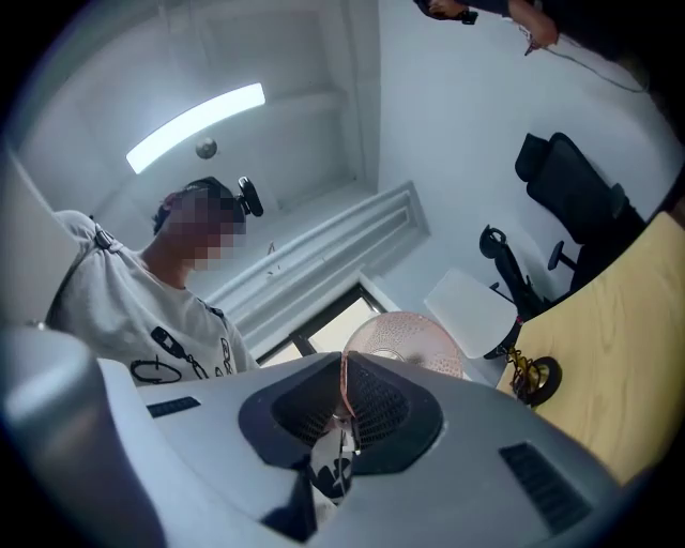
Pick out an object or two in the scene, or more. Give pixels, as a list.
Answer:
- cup [412,336]

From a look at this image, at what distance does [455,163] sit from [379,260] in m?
1.16

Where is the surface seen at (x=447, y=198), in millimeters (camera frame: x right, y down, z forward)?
(1009, -721, 1329)

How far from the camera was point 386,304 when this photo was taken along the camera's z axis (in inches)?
59.73

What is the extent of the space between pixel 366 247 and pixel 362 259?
0.532 ft

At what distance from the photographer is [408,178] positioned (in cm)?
156.5

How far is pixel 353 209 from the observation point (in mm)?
1347

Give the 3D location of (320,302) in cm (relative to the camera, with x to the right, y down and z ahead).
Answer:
(-22.5, 28.9, 157.4)

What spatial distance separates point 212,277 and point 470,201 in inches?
114.60

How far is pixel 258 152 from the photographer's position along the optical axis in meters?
1.53

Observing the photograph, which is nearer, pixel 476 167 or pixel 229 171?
pixel 476 167

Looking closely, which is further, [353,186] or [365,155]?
[353,186]

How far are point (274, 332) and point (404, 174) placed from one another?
2.11m

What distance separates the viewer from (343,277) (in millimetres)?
1621

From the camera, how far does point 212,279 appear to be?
66.83 inches

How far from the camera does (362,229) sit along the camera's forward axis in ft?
5.25

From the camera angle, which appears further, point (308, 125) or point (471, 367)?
point (308, 125)

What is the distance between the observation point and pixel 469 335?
0.27 metres
